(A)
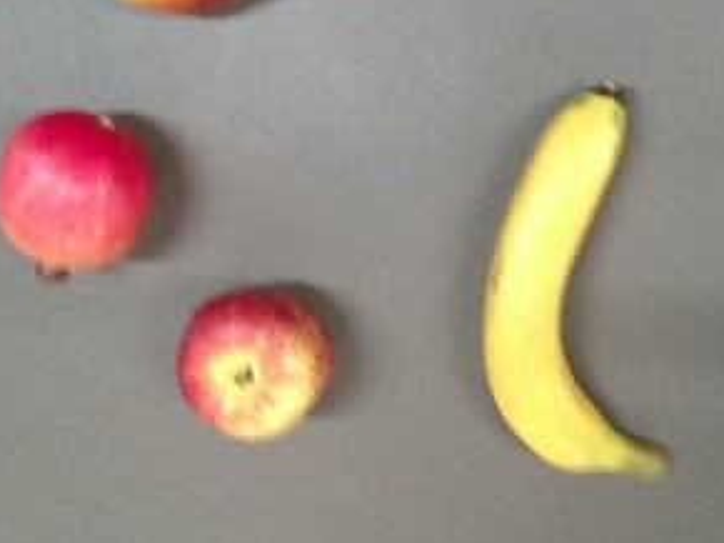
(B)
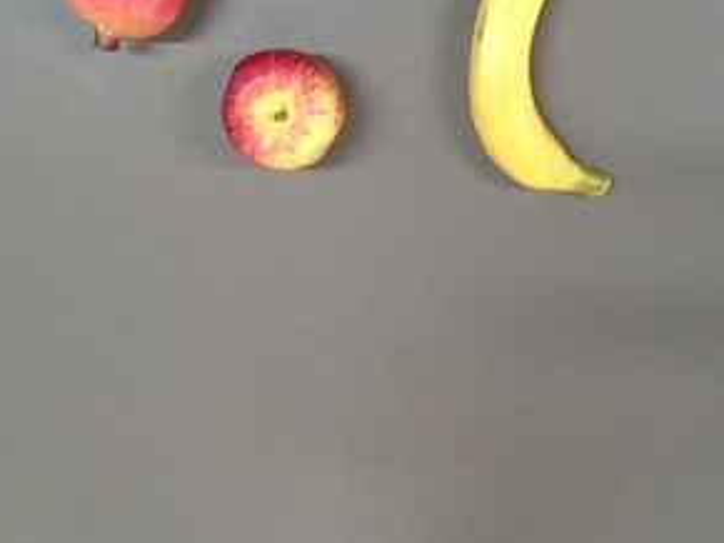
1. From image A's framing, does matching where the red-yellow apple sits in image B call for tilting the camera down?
yes
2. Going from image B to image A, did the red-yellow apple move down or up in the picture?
down
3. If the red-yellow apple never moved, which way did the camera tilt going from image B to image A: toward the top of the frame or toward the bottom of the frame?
toward the top of the frame
